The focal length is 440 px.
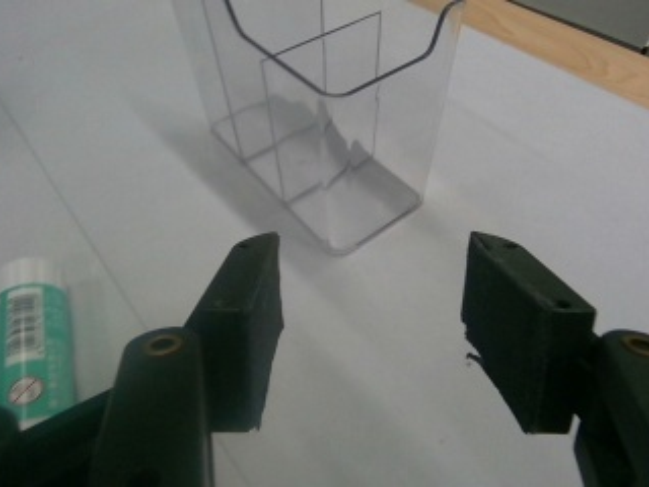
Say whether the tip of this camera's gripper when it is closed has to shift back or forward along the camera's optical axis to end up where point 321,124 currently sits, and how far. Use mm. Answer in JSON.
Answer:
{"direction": "forward", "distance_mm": 35}

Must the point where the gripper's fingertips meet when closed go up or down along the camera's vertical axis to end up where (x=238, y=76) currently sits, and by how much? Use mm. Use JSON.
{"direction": "up", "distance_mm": 77}

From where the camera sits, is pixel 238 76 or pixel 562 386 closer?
pixel 562 386

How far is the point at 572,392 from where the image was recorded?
7.3 cm

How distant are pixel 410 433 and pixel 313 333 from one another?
0.053m

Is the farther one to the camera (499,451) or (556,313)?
(499,451)

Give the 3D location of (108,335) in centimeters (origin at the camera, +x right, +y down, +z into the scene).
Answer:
(-9.0, 3.9, 18.6)

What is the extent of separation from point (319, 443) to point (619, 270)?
15.1 cm

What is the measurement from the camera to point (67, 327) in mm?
177

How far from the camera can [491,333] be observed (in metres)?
0.088

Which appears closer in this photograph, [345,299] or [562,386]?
[562,386]

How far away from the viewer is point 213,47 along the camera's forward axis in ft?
0.624

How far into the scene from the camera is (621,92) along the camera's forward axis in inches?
12.02

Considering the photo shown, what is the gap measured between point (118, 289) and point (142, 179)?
71mm

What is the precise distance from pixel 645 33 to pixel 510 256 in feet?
5.364

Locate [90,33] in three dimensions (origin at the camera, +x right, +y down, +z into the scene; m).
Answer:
(-0.182, -0.163, 0.343)

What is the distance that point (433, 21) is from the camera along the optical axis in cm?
17.6

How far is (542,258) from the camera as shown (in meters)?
0.200

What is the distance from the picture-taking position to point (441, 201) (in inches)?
8.79

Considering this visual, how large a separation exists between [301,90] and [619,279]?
0.526 ft

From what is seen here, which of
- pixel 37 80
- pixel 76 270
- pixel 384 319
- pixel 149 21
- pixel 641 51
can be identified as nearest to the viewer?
pixel 384 319

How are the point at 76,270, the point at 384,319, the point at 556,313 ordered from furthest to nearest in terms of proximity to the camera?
the point at 76,270, the point at 384,319, the point at 556,313

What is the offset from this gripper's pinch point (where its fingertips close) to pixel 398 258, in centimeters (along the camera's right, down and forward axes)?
(2.3, 0.1, 9.1)

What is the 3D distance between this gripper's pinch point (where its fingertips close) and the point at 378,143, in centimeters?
7.0

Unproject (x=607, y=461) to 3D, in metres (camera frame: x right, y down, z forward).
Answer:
(0.041, 0.032, 0.063)

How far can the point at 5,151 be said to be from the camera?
262 millimetres
